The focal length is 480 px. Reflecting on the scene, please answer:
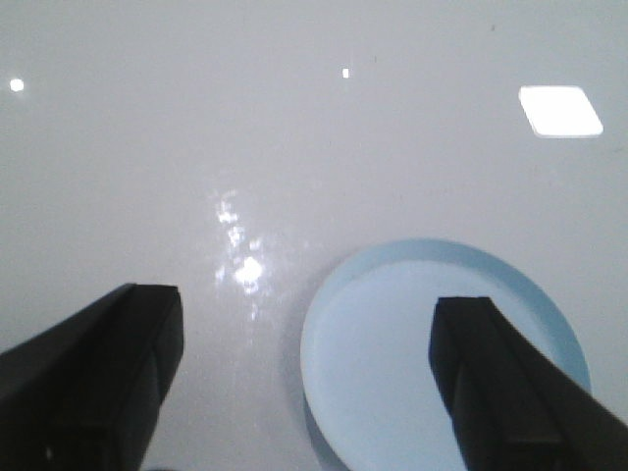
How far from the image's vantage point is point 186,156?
17.08 inches

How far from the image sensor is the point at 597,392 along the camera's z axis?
325 millimetres

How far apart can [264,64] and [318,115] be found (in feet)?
0.314

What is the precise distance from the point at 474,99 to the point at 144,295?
0.456 meters

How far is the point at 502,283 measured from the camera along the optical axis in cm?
36.6

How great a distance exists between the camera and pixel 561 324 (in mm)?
337

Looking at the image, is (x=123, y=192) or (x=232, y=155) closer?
(x=123, y=192)

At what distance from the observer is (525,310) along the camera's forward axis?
35.7 centimetres

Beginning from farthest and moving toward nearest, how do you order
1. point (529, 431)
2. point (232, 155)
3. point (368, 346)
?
point (232, 155)
point (368, 346)
point (529, 431)

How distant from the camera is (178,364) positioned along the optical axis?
0.357ft

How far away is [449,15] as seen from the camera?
0.584m

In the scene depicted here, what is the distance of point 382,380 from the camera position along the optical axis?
0.322 meters

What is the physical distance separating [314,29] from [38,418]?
54.5 centimetres

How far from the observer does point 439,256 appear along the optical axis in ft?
1.241

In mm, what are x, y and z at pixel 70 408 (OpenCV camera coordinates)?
(-37, 29, 73)

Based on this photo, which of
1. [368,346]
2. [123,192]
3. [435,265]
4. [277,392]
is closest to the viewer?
[277,392]

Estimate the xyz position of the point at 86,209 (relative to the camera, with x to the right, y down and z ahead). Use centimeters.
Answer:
(-18.6, -0.3, 39.5)

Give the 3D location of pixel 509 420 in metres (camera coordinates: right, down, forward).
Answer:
(0.029, 0.031, 0.073)

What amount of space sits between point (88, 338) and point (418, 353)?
0.928ft

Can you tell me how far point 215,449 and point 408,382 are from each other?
13.0 centimetres

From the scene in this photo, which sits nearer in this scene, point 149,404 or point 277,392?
point 149,404

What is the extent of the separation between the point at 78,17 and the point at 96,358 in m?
0.581

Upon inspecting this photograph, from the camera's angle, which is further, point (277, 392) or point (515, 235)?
point (515, 235)
